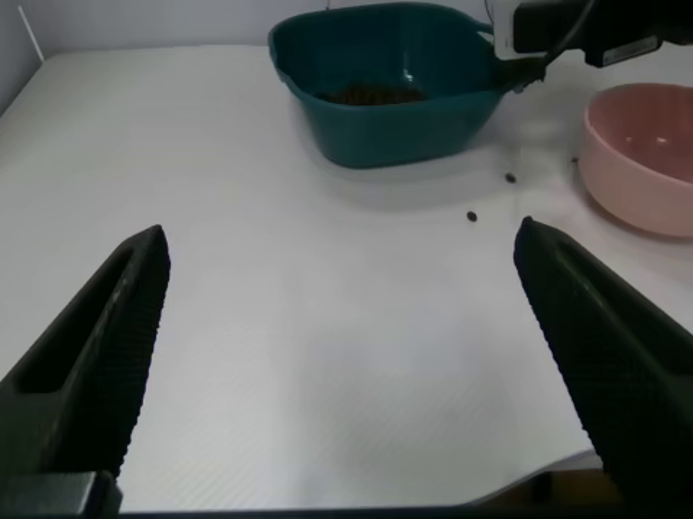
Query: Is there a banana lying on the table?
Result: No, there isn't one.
Query: Checking: how far is pixel (190,109) from the round pink bowl located at (676,158)? Answer in a sentence.
Result: Measured point to point, pixel (190,109) and the round pink bowl located at (676,158) are 47.1 cm apart.
Query: farther from camera: pixel (446,226) or pixel (582,275)? Answer in a sentence.
Result: Comparing pixel (446,226) with pixel (582,275), the object at greater depth is pixel (446,226).
Query: Let me check the distance from pixel (621,366) to pixel (582,275). Tell me briefly.
Result: Pixel (621,366) and pixel (582,275) are 2.1 cm apart.
Query: Find the distance between the round pink bowl located at (676,158) and the camera. Answer in a sentence.
Result: From the viewpoint of this photo, the round pink bowl located at (676,158) is 42.2 cm away.
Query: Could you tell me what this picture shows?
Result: A gripper's two black fingers reach over a white table holding a teal container with small brown bits inside, a pink bowl and a few dark specks, with part of another dark device at the upper right.
